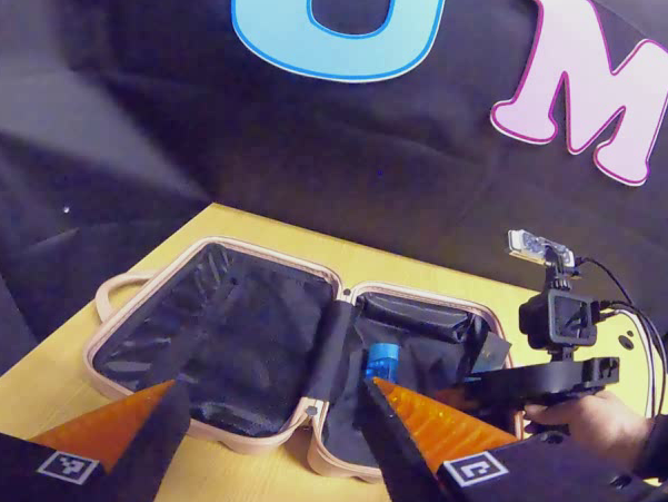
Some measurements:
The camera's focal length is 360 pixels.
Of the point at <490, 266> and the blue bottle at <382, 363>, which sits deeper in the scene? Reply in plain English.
The point at <490, 266> is further away.
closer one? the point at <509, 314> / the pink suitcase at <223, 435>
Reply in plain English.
The pink suitcase at <223, 435> is nearer the lens.
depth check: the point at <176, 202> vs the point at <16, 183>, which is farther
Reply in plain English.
The point at <176, 202>, by depth.
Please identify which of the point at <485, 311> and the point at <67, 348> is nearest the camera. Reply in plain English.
The point at <67, 348> is nearer the lens.
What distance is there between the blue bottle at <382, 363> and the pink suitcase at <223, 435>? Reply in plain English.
Around 0.225 m, point to point.
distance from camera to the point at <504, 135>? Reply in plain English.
Around 0.473 m.
